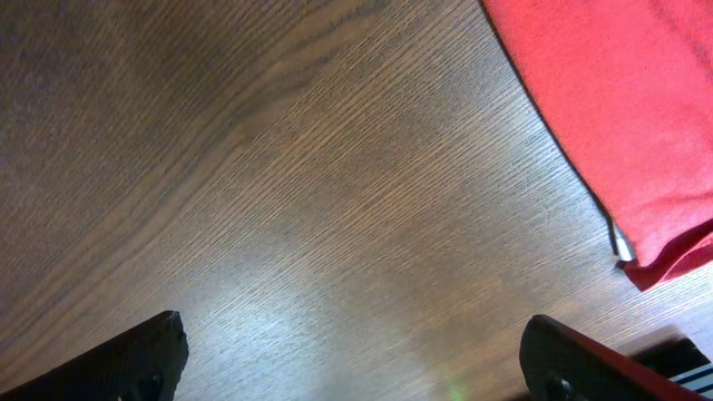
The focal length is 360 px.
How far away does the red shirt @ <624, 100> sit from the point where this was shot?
173 millimetres
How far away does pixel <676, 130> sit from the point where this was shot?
179 millimetres
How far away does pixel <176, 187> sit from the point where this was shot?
212 millimetres
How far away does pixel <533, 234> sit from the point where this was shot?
222 millimetres
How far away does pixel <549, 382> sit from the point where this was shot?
83 millimetres
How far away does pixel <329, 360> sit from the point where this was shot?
288 millimetres
